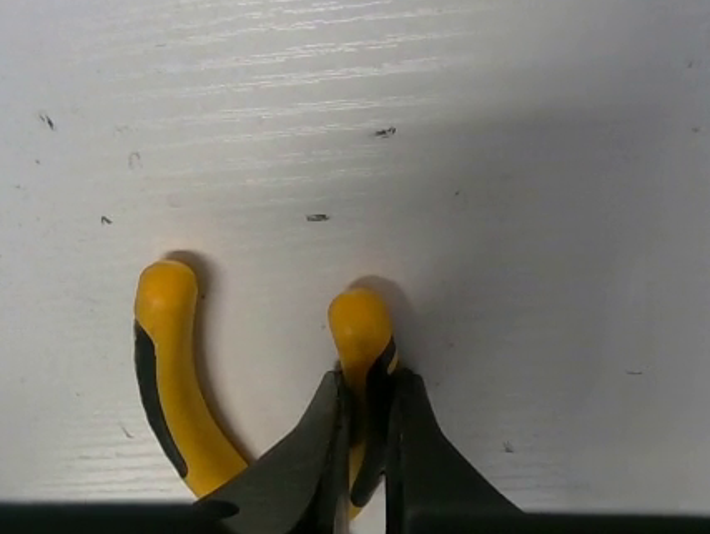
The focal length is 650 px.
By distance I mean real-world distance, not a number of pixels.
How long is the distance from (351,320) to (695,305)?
0.220ft

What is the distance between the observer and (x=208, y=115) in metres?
0.12

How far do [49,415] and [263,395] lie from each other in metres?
0.06

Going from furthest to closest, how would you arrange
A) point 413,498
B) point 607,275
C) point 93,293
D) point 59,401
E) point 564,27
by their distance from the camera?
point 59,401 > point 93,293 > point 607,275 > point 564,27 > point 413,498

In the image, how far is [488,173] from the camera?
114 millimetres

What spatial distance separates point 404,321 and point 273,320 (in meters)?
0.03

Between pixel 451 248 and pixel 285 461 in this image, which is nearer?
pixel 285 461

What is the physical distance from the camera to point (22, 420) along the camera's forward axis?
0.585ft

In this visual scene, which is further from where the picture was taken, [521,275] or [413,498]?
[521,275]

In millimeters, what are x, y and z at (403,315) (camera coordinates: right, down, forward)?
(10, 10, 135)

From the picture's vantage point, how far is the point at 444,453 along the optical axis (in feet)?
0.31

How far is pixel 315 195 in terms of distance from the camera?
0.12m

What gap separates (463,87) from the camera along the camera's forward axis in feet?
0.35

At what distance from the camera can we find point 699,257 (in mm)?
116

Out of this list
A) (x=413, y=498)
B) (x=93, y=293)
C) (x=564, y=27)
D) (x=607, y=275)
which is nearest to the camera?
(x=413, y=498)

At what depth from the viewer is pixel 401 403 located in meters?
0.12

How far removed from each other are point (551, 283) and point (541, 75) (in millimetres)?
41

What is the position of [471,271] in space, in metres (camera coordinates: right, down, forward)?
(0.023, 0.001, 0.126)

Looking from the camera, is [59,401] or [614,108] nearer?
[614,108]

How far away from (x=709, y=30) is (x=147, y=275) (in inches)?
4.29

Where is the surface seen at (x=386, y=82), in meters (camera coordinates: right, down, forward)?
(0.005, -0.030, 0.109)

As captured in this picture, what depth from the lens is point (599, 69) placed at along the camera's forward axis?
10.1 centimetres
